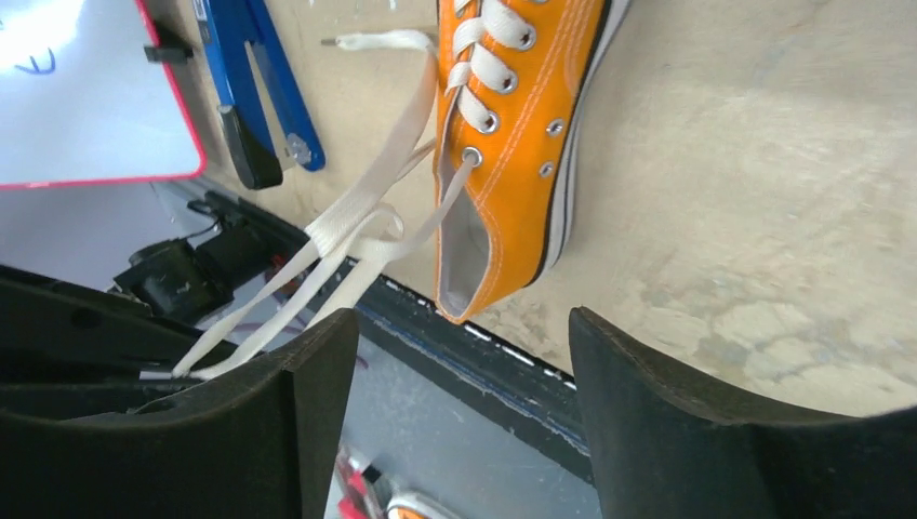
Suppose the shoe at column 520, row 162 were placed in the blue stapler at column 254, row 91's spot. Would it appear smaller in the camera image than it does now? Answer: Yes
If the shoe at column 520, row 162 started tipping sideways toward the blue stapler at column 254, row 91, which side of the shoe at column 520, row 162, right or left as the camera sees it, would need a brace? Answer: Left
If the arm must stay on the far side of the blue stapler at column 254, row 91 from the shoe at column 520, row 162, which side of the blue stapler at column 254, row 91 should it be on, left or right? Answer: Left
